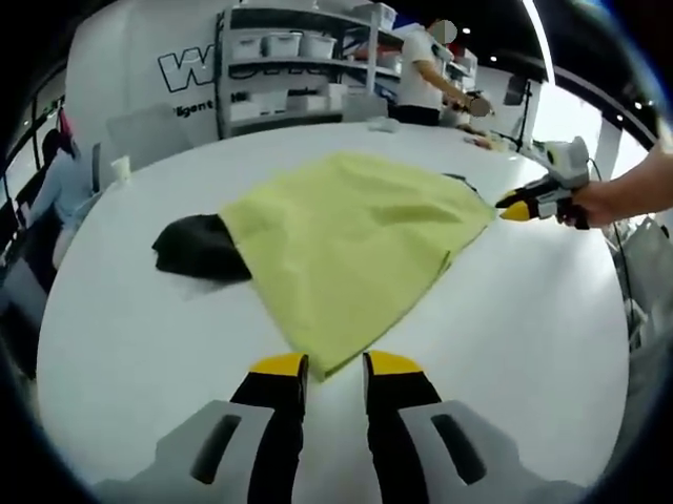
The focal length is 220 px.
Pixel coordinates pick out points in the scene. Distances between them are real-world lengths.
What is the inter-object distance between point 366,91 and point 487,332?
8.287 feet

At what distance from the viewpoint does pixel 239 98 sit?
1723 millimetres

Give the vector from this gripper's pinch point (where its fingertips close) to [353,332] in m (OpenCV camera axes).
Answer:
(0.011, 0.003, 0.018)

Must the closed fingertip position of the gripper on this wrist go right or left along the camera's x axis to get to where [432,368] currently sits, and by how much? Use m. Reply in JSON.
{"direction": "right", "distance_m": 0.065}

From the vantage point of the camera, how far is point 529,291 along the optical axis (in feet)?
0.591

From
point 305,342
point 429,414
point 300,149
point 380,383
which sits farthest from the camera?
point 300,149

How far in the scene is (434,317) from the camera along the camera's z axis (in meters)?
0.160

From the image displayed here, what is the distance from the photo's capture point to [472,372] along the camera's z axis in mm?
122

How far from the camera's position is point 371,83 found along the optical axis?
6.084 feet

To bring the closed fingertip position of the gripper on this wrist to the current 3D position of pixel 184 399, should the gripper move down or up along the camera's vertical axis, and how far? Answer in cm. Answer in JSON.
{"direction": "down", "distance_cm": 4.6}

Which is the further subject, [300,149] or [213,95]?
[213,95]

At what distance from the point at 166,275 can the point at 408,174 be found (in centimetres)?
33.3

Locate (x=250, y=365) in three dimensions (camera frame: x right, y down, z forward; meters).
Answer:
(-0.059, 0.075, 0.124)

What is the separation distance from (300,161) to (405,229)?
0.932 feet

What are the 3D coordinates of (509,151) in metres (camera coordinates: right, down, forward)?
(1.198, -0.710, 1.132)

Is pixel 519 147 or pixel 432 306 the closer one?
pixel 432 306

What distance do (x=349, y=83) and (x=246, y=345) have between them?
3122mm

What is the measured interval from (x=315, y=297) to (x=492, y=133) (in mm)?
2057

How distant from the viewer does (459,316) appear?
161 millimetres

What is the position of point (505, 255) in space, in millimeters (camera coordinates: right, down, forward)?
(206, 5, 225)

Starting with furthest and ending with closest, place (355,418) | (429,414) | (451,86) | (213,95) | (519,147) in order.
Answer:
(213,95) > (519,147) > (451,86) > (355,418) > (429,414)

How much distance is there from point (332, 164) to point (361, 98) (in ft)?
6.448

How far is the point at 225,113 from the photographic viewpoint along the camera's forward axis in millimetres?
1423

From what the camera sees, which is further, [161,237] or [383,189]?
[383,189]

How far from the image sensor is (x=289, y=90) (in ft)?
6.566

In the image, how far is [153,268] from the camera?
0.583 ft

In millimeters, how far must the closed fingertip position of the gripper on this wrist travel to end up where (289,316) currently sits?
44
